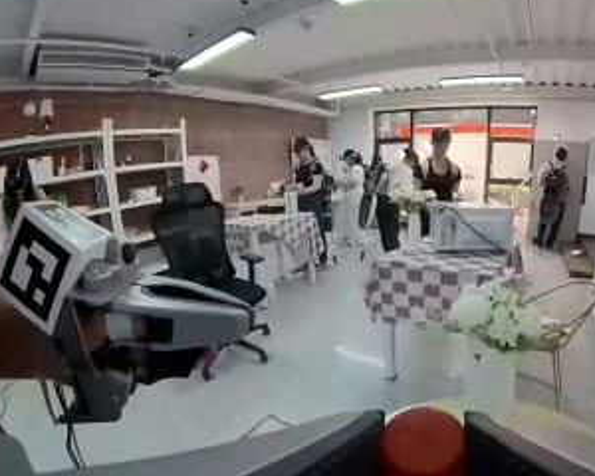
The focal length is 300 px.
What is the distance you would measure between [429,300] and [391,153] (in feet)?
15.45

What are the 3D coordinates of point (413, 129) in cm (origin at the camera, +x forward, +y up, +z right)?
(508.1, 203.2, 198.1)

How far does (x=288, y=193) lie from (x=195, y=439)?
2.23 m

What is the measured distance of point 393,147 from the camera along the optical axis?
5.38m

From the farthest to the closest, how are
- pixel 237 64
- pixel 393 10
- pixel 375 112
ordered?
pixel 375 112 > pixel 237 64 > pixel 393 10

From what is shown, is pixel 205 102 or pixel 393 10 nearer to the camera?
pixel 393 10

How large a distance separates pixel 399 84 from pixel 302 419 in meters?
5.06

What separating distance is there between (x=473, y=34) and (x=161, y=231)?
3.60 metres

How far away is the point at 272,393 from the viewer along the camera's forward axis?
1.71m

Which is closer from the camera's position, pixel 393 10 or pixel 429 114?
pixel 393 10

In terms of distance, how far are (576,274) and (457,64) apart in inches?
120.50

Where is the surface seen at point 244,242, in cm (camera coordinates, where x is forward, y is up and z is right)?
(275.9, -4.1, -45.5)

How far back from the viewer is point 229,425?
59.87 inches

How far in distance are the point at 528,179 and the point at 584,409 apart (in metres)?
4.35

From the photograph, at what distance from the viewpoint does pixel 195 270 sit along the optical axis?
2133mm

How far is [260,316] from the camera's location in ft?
8.94

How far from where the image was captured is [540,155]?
3.71 meters

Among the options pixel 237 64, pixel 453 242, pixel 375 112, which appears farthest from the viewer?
pixel 375 112

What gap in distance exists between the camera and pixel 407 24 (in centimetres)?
280.5

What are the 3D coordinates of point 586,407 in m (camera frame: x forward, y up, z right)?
(0.876, -0.879, 1.355)

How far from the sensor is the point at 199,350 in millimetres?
261

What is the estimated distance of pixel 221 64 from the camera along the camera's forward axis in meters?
4.34

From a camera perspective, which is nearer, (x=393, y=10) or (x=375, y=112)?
(x=393, y=10)
